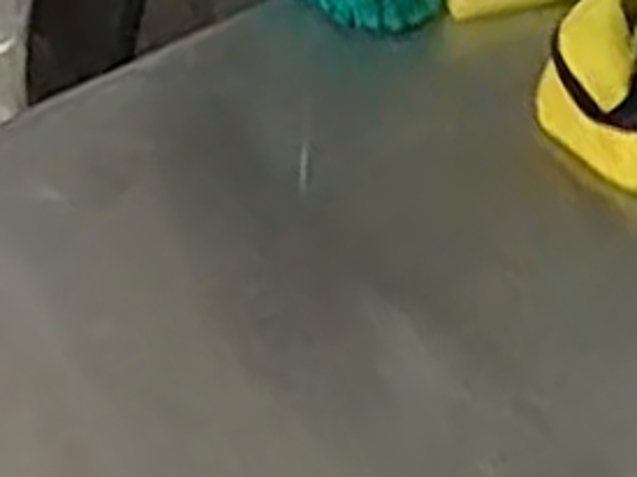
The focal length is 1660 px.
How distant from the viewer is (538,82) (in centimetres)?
77.5

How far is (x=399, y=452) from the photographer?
0.66m

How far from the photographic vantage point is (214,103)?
80.5cm

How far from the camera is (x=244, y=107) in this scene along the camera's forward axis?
808mm

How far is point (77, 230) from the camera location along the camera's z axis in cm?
76.3

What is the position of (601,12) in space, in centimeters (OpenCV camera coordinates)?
(13.0, -10.4, 75.7)

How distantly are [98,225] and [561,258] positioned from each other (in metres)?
0.21

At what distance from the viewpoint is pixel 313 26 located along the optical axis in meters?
0.83

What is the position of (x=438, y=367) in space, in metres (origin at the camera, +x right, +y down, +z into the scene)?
(0.049, 0.052, 0.676)

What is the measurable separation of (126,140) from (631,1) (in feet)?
0.80

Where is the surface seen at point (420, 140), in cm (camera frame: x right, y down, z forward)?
(4.9, -4.7, 79.1)

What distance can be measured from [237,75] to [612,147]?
18.9cm

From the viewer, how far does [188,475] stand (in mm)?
656

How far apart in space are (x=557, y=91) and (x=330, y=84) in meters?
0.12

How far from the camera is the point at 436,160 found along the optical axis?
777 millimetres

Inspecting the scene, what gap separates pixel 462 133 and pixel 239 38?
0.13 meters

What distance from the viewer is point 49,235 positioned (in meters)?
0.75

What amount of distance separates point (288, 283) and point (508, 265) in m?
0.10
